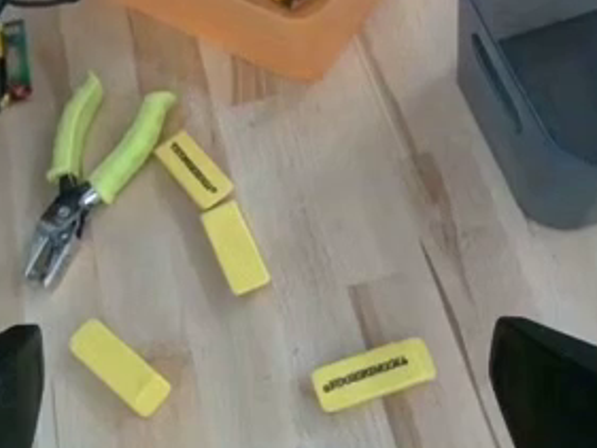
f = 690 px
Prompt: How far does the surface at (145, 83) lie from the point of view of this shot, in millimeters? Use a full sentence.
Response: Relative to the camera, the surface at (145, 83) sits at a depth of 431 millimeters.

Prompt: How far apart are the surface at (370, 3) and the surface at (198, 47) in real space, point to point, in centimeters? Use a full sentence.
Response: The actual distance between the surface at (370, 3) and the surface at (198, 47) is close to 11.0 centimeters.

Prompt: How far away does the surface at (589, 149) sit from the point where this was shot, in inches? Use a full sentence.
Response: The z-distance from the camera to the surface at (589, 149) is 15.2 inches.

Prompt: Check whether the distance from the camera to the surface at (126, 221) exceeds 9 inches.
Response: yes

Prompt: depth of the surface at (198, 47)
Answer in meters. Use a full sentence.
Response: The surface at (198, 47) appears at a camera distance of 0.439 meters.

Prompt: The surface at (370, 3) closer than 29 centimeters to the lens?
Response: no

